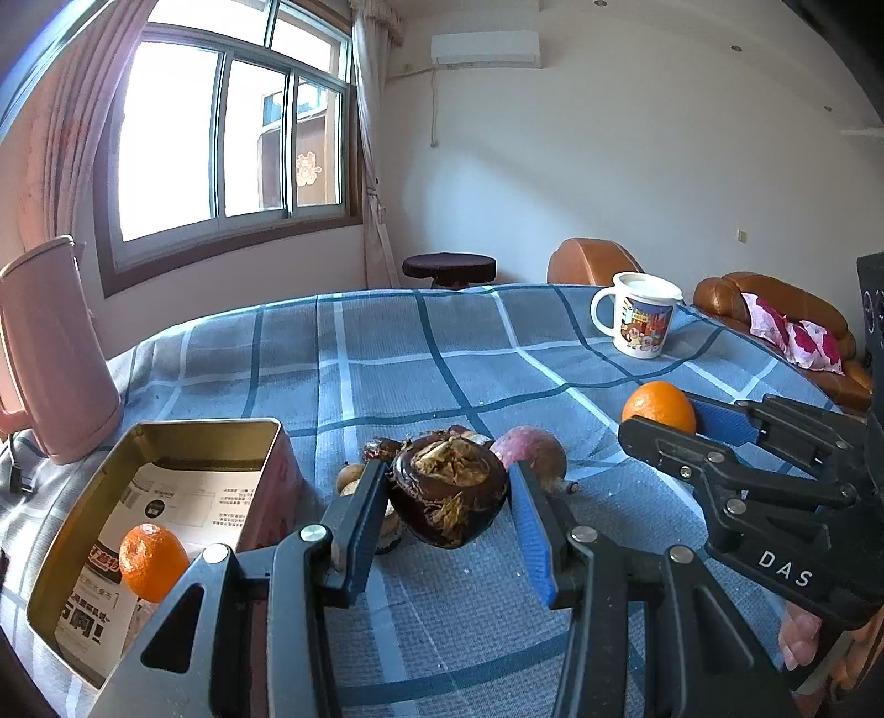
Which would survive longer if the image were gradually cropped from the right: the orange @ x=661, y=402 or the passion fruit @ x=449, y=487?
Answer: The passion fruit.
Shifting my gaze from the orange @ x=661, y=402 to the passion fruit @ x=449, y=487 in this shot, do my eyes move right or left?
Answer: Left.
